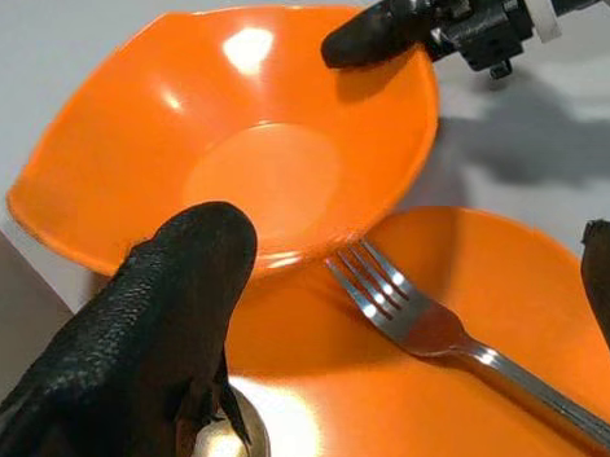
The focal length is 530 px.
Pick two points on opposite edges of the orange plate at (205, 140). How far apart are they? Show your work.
Actual size ≈ 19.3 cm
Opposite edges: (39, 143), (433, 136)
Size in the image = √((433 - 39)² + (143 - 136)²) = 394 px
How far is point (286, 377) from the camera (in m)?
0.223
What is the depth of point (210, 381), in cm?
8.1
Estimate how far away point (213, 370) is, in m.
0.082
